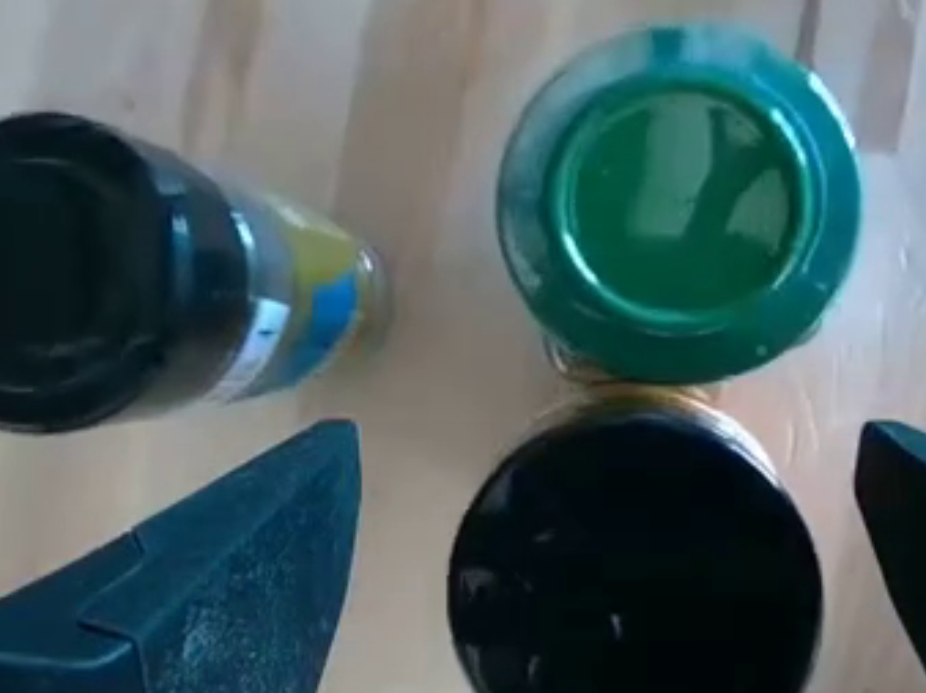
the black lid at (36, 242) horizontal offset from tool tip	7.6 cm left
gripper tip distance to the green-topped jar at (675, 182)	3.4 cm
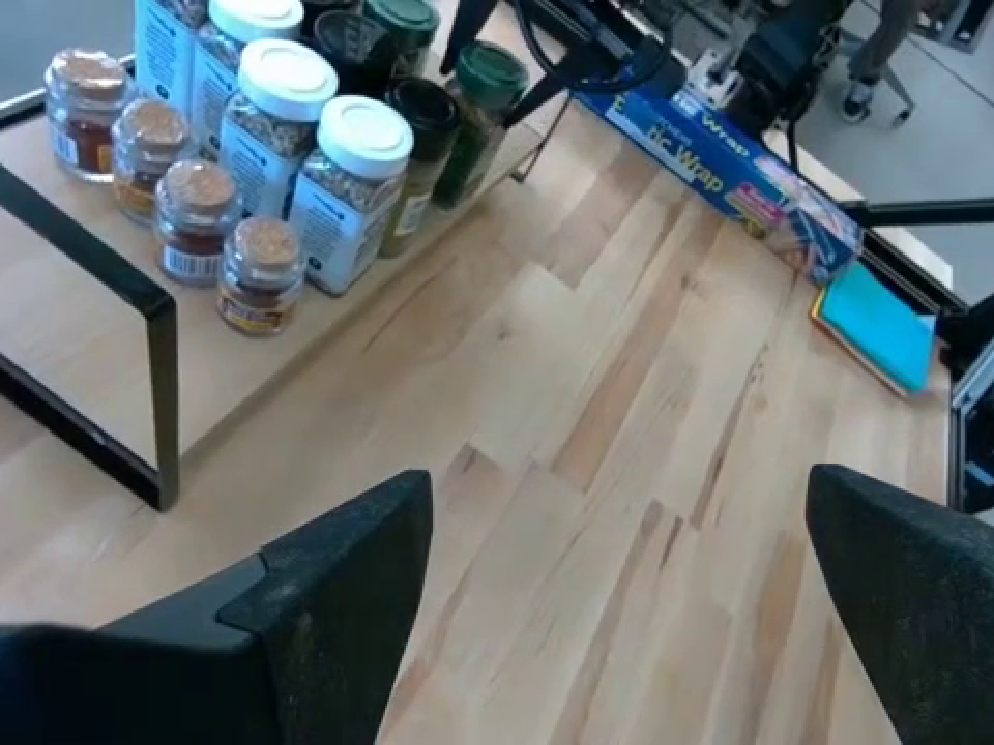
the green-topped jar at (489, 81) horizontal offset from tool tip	4.7 cm left
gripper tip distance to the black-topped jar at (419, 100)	31.4 cm
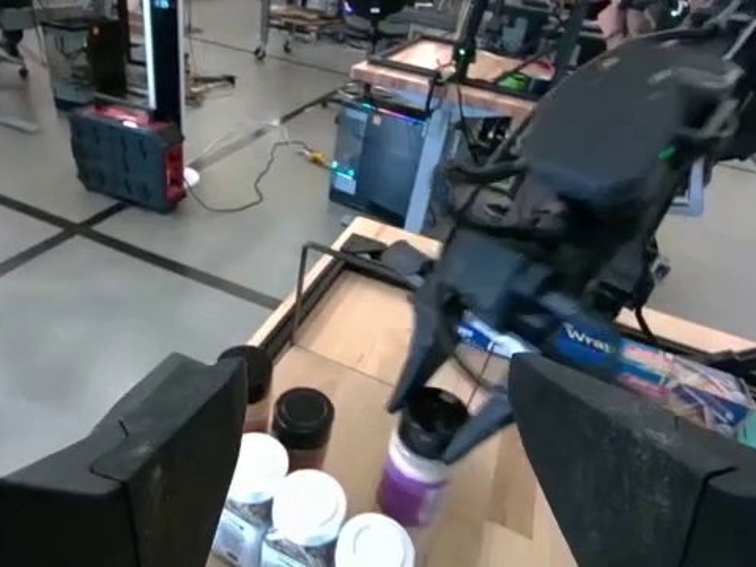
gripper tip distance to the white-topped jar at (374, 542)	22.6 cm
